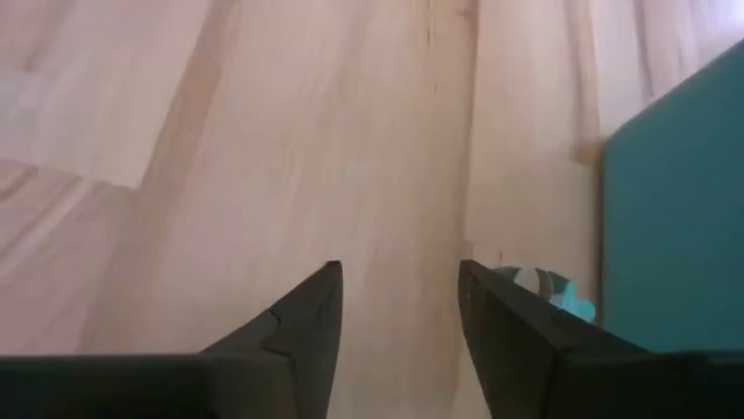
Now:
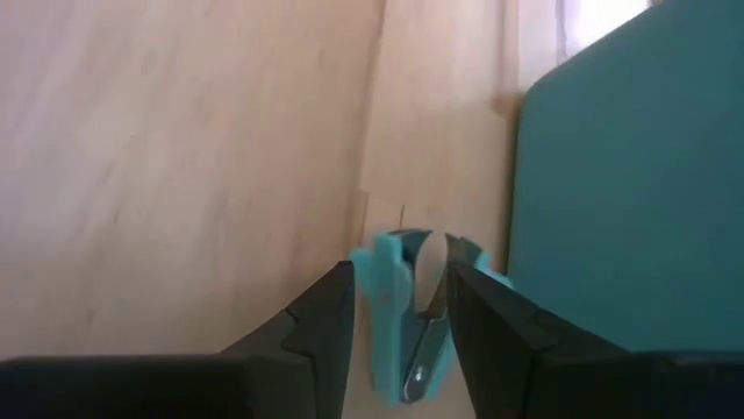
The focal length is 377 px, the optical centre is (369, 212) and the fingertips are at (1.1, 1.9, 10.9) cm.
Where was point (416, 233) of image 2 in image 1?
[509, 270]
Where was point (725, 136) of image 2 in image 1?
out of view
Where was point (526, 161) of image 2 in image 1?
[609, 202]
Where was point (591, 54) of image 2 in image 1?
[667, 103]
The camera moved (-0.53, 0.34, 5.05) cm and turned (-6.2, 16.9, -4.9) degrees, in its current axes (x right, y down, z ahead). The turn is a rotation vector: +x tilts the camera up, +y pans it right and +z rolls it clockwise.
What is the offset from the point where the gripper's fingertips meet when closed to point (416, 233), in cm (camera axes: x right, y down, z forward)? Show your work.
Match in image 1: (509, 270)
Lens distortion: small
With the camera's turn undone = (509, 270) rotated by (6.2, -16.9, 4.9) degrees = (388, 233)
Disparity in x = 388 - 416 = -28 px
Pixels from centre = 388 - 369 = 19 px
Depth = (focal length × move right - pixels from centre × move ahead) / disparity = (377 × (-0.53) - 19 × 5.05) / (-28) = (-199.81 - 95.95) / (-28) = -295.76 / (-28) = 10.6 cm
Right of the camera = (x - centre x) × depth / focal length = (416 - 369) × 10.6 / 377 = 1.3 cm
Down from the camera = (y - centre y) × depth / focal length = (233 - 212) × 10.6 / 377 = 0.6 cm
From the fingertips = (right, down, depth) - fingertips = (1.3, 0.6, 10.6) - (1.1, 1.9, 10.9) = (0.2, -1.3, -0.3) cm
Between the fingers? maybe
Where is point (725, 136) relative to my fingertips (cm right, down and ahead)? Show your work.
Match in image 1: out of view, so can't triangulate
Depth by eye ≈ 9.7 cm
Right of the camera ≈ 9.3 cm
Down from the camera ≈ -2.0 cm
From the fingertips = (right, down, depth) - fingertips = (9.3, -2.0, 9.7) - (1.1, 1.9, 10.9) = (8.2, -3.9, -1.2) cm
Between the fingers? no
